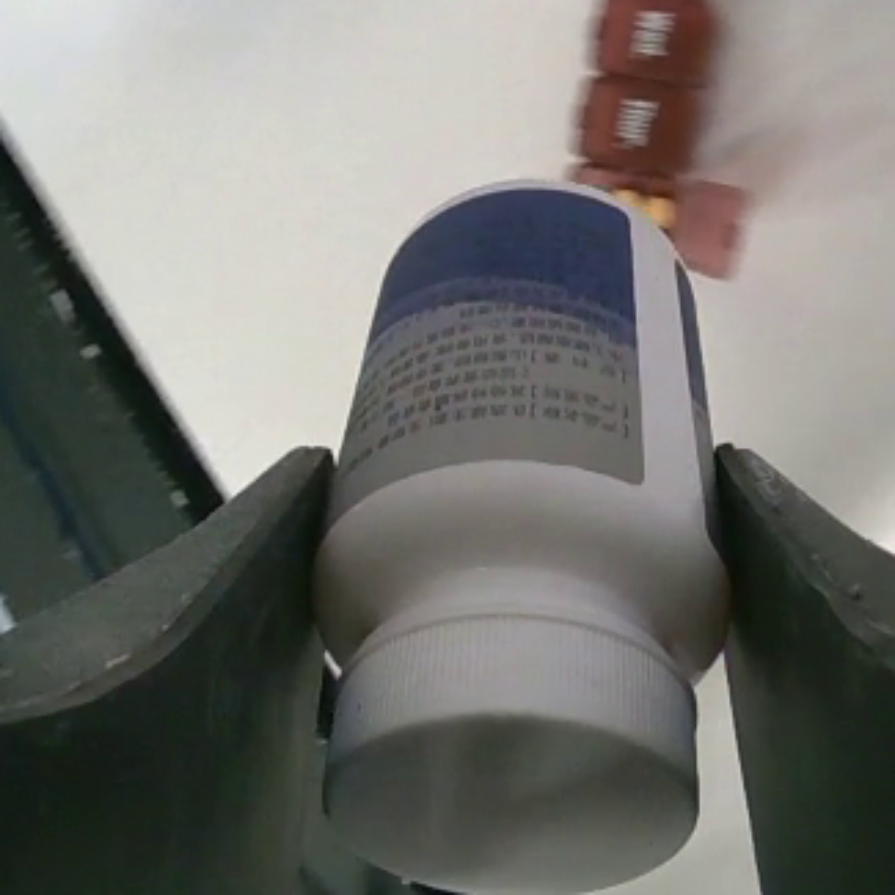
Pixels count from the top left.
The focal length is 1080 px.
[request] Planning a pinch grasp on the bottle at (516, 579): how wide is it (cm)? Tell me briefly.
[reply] 4.3 centimetres, roughly.
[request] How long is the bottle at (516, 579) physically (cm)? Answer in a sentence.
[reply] It's about 9.2 centimetres long.
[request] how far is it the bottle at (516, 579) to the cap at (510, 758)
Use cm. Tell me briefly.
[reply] Straight line: 1.7 centimetres.
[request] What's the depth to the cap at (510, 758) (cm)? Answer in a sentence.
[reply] The depth is 10.2 centimetres.
